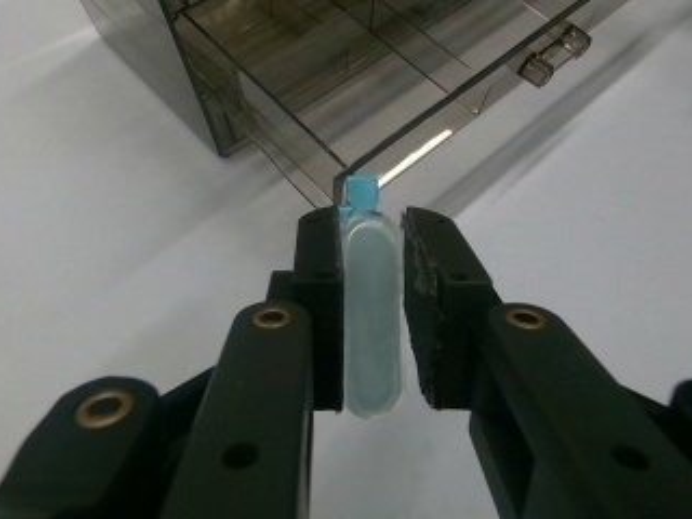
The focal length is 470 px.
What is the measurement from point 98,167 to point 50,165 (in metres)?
0.025

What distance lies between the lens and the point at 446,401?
88 millimetres

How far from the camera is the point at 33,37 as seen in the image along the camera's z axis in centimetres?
27.8

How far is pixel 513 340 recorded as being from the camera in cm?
7.1

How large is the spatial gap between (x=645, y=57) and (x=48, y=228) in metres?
0.315

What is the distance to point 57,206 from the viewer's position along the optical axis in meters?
0.216

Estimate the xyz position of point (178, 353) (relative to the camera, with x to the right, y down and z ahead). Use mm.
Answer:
(-64, 36, 179)

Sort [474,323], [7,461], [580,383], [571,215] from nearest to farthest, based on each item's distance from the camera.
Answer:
[580,383] → [474,323] → [7,461] → [571,215]

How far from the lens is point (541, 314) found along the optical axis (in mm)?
78

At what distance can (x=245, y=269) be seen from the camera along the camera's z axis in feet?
0.646

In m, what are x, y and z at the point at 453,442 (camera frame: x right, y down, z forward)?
(0.037, 0.063, 0.161)

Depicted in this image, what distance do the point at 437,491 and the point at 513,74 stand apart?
6.21 inches

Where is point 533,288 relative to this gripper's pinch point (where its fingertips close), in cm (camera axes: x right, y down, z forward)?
(7.1, 1.6, 8.1)

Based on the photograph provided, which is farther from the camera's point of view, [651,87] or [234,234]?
[651,87]

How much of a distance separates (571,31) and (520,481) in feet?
0.612

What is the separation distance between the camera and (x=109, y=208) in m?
0.214

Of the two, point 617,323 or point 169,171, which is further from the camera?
point 169,171

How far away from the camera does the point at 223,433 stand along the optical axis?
0.055m

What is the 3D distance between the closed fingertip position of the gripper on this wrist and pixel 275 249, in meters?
0.099

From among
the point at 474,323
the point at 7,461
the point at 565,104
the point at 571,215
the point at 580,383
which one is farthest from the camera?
the point at 565,104

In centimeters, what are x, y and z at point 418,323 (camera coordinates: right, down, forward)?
(1.5, 1.3, 9.4)

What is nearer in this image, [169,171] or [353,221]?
[353,221]

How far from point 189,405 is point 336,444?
0.336 feet

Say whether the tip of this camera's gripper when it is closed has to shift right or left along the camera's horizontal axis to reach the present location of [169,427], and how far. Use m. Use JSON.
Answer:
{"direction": "left", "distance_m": 0.029}

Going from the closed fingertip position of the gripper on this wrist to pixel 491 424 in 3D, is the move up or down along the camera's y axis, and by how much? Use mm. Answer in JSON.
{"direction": "down", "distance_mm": 32}

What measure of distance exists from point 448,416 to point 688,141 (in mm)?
179

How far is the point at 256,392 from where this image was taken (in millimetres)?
61
